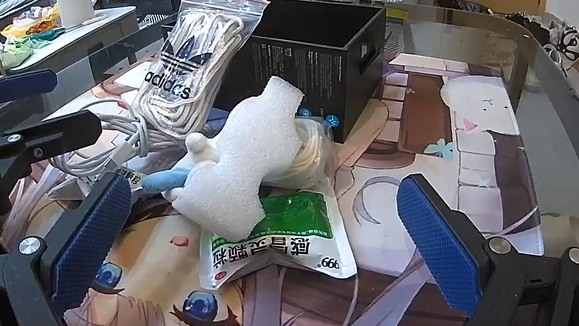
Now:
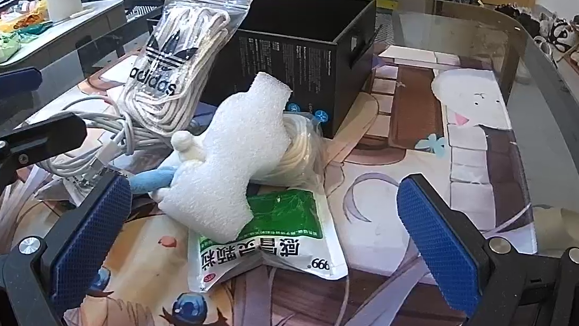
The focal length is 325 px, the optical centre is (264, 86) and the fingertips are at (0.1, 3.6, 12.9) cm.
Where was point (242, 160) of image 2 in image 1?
[255, 160]
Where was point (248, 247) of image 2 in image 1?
[260, 246]
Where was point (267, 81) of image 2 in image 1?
[280, 85]
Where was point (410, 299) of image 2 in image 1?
[417, 300]
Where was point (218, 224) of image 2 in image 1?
[231, 222]
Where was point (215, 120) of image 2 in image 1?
[228, 123]
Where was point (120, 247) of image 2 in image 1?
[132, 246]
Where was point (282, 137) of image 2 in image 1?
[294, 139]
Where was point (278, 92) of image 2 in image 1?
[290, 96]
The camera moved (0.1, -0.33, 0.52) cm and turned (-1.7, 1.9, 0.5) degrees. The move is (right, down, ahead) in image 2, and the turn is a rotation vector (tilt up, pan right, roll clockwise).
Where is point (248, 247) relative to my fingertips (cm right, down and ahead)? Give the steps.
Same point in image 1: (260, 246)
Lens distortion: significant, but it mostly cancels in the depth
Without the rotation = (260, 246) rotated by (1.7, -1.9, -0.5) degrees = (251, 234)
Disparity in y = 234 − 247 = -13 px
Pixels from centre = 234 − 86 = 148 px
Depth = (focal length × move down − pixels from centre × move ahead) / disparity = (325 × (-0.33) − 148 × 0.52) / (-13) = (-107.25 − 76.96) / (-13) = -184.21 / (-13) = 14.2 cm
Right of the camera ≈ -0.8 cm
Down from the camera ≈ 7.7 cm
Offset = (right, down, depth) − fingertips = (-0.8, 7.7, 14.2) − (0.1, 3.6, 12.9) = (-0.9, 4.1, 1.3) cm
Between the fingers? no
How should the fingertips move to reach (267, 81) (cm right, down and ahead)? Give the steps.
Same point in image 1: (280, 85)
Lens distortion: small
Without the rotation = (280, 85) rotated by (1.7, -1.9, -0.5) degrees = (269, 75)
Disparity in y = 75 − 81 = -6 px, too small to triangulate
Depth by eye ≈ 18.1 cm
Right of the camera = (x − centre x) × depth / focal length = (267 − 264) × 18.1 / 325 = 0.2 cm
Down from the camera = (y − centre y) × depth / focal length = (81 − 86) × 18.1 / 325 = -0.3 cm
Offset = (right, down, depth) − fingertips = (0.2, -0.3, 18.1) − (0.1, 3.6, 12.9) = (0.1, -3.9, 5.2) cm
Between the fingers? no
